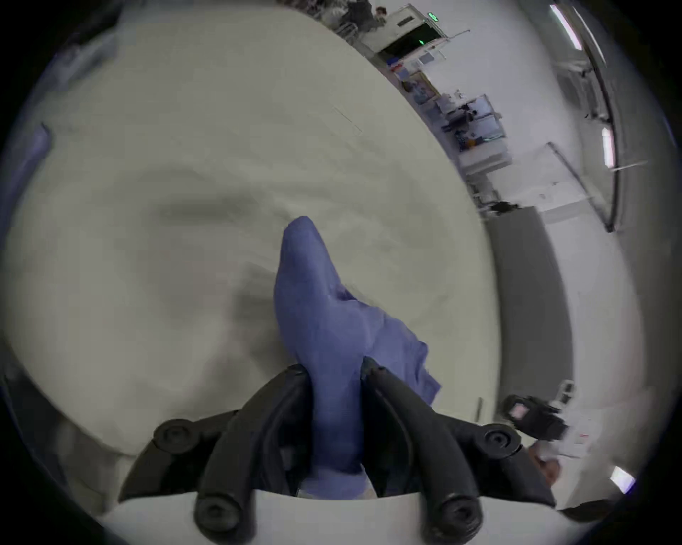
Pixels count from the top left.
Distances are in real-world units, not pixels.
how far between the point at [357, 262] and the point at [218, 388]
A rough figure will do.
0.22 m

Out of the point at [387, 268] and the point at [451, 175], which one is the farther away?
the point at [451, 175]

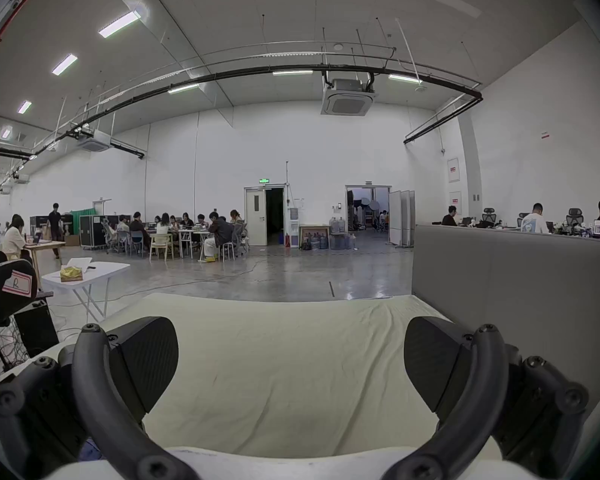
how far between the point at [179, 65] and the point at [231, 92]
A rough figure will do.
2.30 m

Out of the point at [179, 65] and the point at [240, 174], which one is the farther away?
the point at [240, 174]

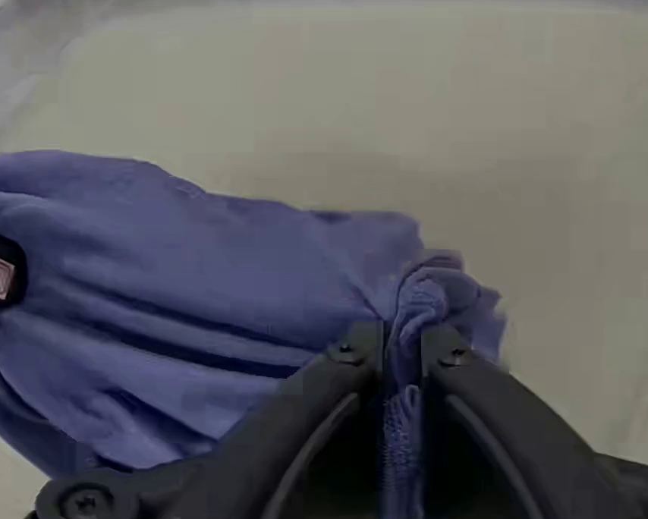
how far between the point at [101, 89] and the point at [388, 67]
A rough figure will do.
0.66 m

Out of the point at [388, 67] and the point at [101, 89], which one is the farther away?
the point at [101, 89]

